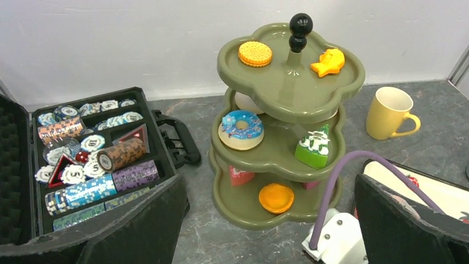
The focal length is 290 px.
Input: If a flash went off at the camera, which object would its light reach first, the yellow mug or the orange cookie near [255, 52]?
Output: the orange cookie
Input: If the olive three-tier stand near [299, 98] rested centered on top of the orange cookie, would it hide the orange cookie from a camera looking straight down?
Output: yes
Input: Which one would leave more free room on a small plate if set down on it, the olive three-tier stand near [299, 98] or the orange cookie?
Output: the orange cookie
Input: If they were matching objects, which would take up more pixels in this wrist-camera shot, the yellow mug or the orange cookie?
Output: the orange cookie
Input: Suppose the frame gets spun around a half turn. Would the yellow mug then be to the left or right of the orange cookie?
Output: left
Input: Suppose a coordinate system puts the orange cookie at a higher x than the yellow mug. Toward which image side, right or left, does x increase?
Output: left
